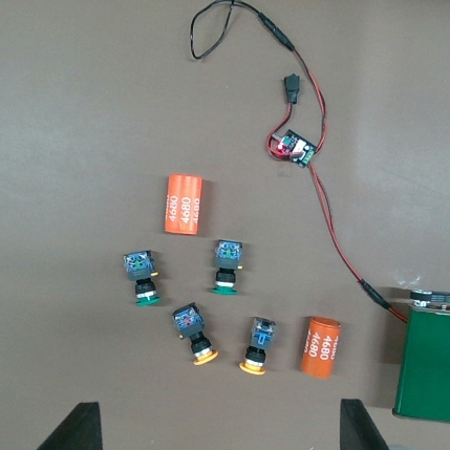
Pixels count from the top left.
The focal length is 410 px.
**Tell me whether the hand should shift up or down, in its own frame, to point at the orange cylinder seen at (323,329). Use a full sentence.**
In the gripper's frame, pointing straight at the orange cylinder seen at (323,329) requires the gripper to move down.

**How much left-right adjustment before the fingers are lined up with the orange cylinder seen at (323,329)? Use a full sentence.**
The lateral shift required before the jaws line up with the orange cylinder seen at (323,329) is 11.6 cm right.

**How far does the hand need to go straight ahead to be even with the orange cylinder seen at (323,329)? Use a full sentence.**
The approach depth from the fingertips to the orange cylinder seen at (323,329) is about 40.7 cm.

